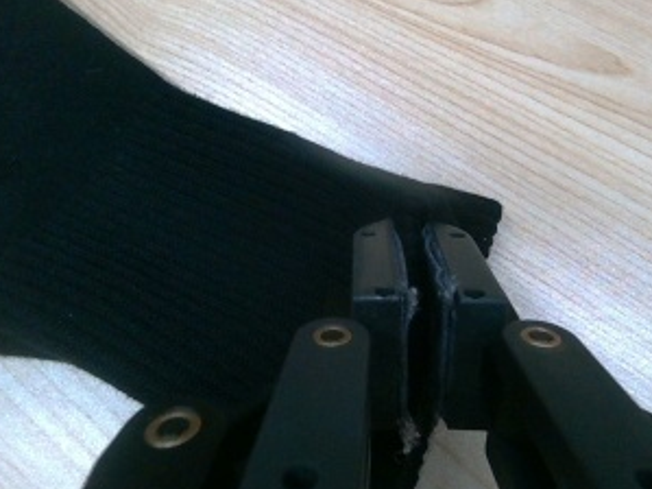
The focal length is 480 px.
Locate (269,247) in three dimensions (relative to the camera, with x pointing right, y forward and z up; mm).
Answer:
(-12, 101, -1)

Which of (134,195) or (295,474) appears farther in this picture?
(134,195)

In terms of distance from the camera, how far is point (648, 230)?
0.398 feet

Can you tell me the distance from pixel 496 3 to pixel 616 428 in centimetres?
14.3

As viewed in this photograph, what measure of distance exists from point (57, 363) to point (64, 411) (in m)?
0.015

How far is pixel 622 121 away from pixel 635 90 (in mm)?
13

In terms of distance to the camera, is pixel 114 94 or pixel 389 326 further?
pixel 114 94

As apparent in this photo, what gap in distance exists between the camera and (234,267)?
10.0 cm

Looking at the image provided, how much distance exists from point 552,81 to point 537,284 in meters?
0.065

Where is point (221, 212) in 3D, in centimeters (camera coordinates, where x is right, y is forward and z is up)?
(-2.3, 10.6, 0.7)

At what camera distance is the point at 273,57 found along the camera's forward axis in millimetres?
147

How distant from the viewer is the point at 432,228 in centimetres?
9.7

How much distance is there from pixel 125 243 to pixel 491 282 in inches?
2.94

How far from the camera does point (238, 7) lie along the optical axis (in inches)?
6.08

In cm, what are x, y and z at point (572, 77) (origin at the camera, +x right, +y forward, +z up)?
(7.6, 13.9, 5.1)

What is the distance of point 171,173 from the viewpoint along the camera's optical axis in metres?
0.113

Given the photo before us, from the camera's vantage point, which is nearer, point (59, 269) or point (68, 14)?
point (59, 269)

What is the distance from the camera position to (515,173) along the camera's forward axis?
0.424 ft

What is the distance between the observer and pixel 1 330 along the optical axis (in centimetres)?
10.0

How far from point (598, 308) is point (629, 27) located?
0.315ft

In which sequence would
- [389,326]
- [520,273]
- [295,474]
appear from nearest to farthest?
[295,474]
[389,326]
[520,273]

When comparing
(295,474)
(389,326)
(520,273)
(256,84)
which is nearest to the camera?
(295,474)

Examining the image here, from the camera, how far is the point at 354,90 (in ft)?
0.464
